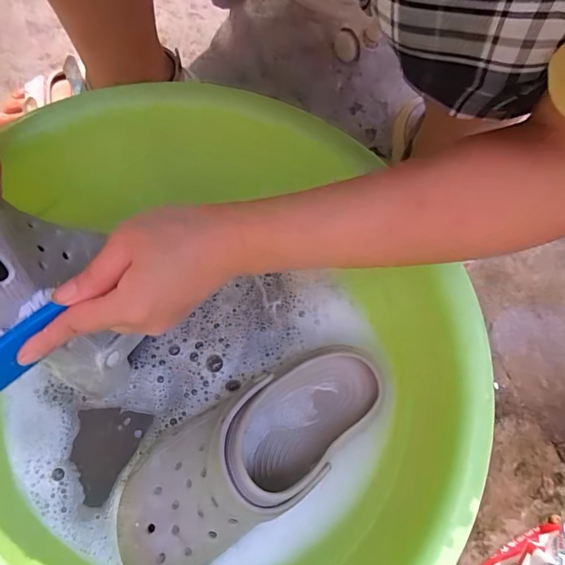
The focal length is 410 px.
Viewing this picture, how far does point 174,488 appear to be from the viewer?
0.321 metres

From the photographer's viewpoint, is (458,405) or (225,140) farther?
(225,140)

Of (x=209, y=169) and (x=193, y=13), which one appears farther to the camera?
(x=193, y=13)

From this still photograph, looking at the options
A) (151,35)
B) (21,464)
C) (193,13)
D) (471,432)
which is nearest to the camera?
(471,432)

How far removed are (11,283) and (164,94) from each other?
194mm

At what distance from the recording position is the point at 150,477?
1.078 ft

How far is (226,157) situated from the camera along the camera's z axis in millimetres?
361

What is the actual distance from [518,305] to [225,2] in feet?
1.766

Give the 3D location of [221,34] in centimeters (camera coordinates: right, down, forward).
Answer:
(-8.4, -31.2, 57.7)

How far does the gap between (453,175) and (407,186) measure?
0.022 m

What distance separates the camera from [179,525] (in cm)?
30.9

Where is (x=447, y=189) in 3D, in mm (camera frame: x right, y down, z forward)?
(83, -45, 228)

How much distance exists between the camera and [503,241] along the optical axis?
0.751ft

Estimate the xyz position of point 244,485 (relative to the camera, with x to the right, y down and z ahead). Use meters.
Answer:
(-0.029, 0.151, 0.284)

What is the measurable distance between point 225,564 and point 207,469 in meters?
0.112

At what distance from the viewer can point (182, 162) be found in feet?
1.173

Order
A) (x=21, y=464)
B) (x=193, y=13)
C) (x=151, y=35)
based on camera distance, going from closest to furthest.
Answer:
(x=21, y=464) → (x=151, y=35) → (x=193, y=13)

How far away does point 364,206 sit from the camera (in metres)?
0.239

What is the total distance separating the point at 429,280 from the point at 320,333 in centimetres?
11.8

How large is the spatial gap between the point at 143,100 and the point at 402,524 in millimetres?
383

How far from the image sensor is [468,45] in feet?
0.648

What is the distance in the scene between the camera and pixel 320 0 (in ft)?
2.003

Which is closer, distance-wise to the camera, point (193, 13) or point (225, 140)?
point (225, 140)
